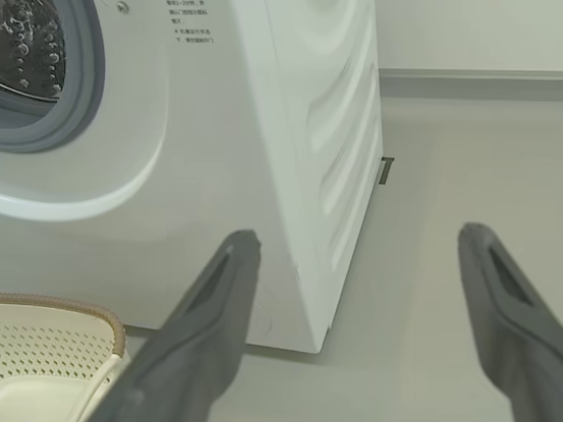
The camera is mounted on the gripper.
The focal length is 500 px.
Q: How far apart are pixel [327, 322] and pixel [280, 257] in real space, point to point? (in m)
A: My estimate is 0.161 metres.
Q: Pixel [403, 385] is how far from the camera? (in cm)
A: It's roughly 59.8 centimetres from the lens.
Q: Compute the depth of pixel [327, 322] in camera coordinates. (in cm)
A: About 63.4 centimetres.
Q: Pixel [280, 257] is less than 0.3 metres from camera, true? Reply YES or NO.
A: NO
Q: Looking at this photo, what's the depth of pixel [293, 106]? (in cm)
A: Close to 45.5 centimetres.
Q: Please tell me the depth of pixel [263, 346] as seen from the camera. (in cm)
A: Its depth is about 65.5 centimetres.
